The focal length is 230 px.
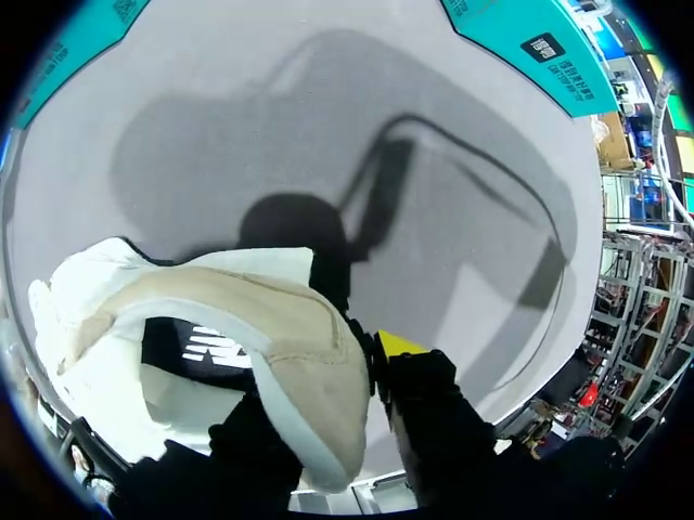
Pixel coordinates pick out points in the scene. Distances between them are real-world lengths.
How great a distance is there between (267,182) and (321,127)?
54mm

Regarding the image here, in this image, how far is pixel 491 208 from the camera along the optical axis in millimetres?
192

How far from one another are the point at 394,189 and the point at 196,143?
149mm

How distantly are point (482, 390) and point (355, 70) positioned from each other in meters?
0.40

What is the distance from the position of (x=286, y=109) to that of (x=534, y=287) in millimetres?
343

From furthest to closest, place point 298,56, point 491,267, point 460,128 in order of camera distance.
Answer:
1. point 491,267
2. point 460,128
3. point 298,56

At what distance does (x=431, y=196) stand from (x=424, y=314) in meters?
0.10

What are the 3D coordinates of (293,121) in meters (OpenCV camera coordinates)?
(-0.039, -0.089, 0.139)

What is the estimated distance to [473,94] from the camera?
17.3 cm

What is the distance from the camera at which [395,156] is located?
161mm

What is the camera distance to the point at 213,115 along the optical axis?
12.2 cm

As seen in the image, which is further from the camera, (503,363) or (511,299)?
(503,363)

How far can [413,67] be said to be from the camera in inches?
6.06

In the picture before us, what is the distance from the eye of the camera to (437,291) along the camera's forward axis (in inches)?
7.34

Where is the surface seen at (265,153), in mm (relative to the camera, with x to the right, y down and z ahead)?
(-57, -65, 137)

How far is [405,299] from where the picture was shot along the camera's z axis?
0.18 m

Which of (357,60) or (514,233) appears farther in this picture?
(514,233)

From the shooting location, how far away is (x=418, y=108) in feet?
0.53

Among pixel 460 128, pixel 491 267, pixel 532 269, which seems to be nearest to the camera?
pixel 460 128

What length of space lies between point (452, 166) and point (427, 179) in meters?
0.03

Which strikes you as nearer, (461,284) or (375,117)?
(375,117)

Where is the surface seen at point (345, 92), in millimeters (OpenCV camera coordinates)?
(-3, -119, 144)

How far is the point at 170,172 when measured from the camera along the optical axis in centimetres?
12.0
